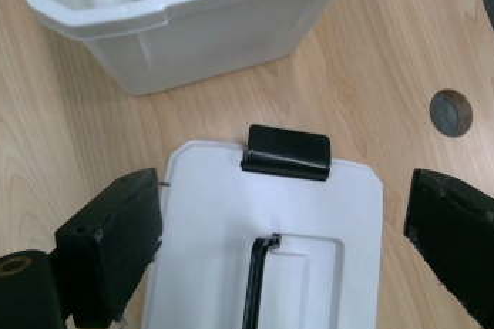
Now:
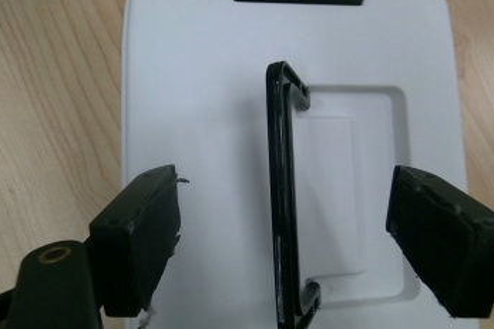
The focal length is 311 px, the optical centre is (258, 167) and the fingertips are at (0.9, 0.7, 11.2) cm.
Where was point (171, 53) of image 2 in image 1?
[195, 201]
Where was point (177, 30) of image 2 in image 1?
[201, 186]
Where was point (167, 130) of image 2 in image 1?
[181, 255]
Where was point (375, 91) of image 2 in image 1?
[326, 239]
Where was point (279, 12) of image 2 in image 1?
[271, 181]
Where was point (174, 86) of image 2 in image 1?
[192, 223]
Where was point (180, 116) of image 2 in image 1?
[192, 245]
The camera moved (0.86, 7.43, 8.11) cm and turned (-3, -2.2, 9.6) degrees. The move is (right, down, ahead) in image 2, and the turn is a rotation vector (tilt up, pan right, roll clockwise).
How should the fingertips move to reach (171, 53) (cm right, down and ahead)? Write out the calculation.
Same point in image 1: (195, 201)
Lens distortion: small
Corrected for the turn = (195, 201) rotated by (3, 2.2, -9.6) degrees = (213, 193)
Shift in y = 193 − 53 = 140 px
Pixels from centre = 193 − 167 = 26 px
Depth = (focal length × move down − pixels from centre × move ahead) / shift = (311 × 7.43 − 26 × 8.11) / 140 = (2310.73 − 210.86) / 140 = 2099.87 / 140 = 15.0 cm
Right of the camera = (x − centre x) × depth / focal length = (171 − 258) × 15.0 / 311 = -4.2 cm
Down from the camera = (y − centre y) × depth / focal length = (53 − 167) × 15.0 / 311 = -5.5 cm
Offset = (right, down, depth) − fingertips = (-4.2, -5.5, 15.0) − (0.9, 0.7, 11.2) = (-5.1, -6.2, 3.8) cm
If I closed now, would that point be between the fingertips? no
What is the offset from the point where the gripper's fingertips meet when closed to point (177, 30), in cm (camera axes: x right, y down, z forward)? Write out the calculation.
Same point in image 1: (201, 186)
Lens distortion: small
Corrected for the turn = (201, 186) rotated by (3, 2.2, -9.6) degrees = (216, 178)
Shift in y = 178 − 30 = 148 px
Pixels from centre = 178 − 167 = 11 px
Depth = (focal length × move down − pixels from centre × move ahead) / shift = (311 × 7.43 − 11 × 8.11) / 148 = (2310.73 − 89.21) / 148 = 2221.52 / 148 = 15.0 cm
Right of the camera = (x − centre x) × depth / focal length = (177 − 258) × 15.0 / 311 = -3.9 cm
Down from the camera = (y − centre y) × depth / focal length = (30 − 167) × 15.0 / 311 = -6.6 cm
Offset = (right, down, depth) − fingertips = (-3.9, -6.6, 15.0) − (0.9, 0.7, 11.2) = (-4.8, -7.3, 3.8) cm
If I closed now, would that point be between the fingertips? no
